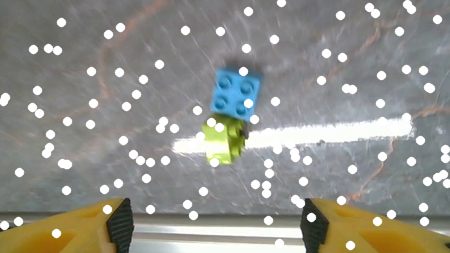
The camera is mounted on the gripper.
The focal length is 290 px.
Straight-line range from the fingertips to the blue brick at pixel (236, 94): 12 centimeters.
